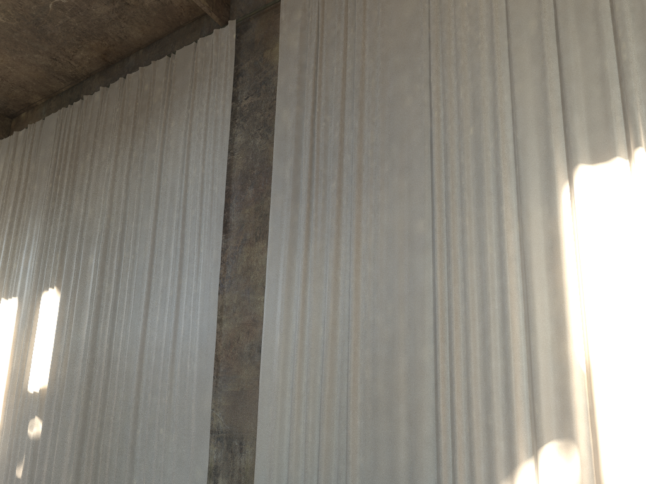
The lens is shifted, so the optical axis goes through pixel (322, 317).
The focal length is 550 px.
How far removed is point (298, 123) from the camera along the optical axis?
8.30m

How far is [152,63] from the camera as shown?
10648 millimetres

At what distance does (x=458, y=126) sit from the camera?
682cm

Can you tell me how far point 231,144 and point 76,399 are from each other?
5200 millimetres

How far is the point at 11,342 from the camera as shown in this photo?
11.4 m

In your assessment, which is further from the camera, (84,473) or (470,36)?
(84,473)

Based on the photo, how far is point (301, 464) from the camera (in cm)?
703

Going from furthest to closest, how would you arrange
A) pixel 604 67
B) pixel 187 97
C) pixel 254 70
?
pixel 187 97 > pixel 254 70 > pixel 604 67

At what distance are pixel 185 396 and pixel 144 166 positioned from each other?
453 cm

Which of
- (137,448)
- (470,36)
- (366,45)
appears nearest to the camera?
(470,36)

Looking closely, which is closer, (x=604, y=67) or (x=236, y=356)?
(x=604, y=67)

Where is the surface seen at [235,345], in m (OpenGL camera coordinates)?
(-1.30, -0.42, -8.25)

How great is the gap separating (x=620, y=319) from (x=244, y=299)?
16.5 ft

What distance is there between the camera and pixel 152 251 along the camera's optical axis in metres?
9.50

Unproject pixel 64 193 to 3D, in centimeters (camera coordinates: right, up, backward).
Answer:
(-533, 254, -1145)

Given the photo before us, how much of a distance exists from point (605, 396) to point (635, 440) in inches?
18.3

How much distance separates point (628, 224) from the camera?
18.2 feet

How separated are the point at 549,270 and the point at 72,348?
324 inches

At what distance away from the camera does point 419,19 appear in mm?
7475

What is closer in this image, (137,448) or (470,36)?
(470,36)

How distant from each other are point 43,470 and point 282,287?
19.2 ft

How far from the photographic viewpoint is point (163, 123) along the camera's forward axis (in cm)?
1005

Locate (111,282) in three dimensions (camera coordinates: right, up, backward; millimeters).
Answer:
(-3819, 630, -10004)
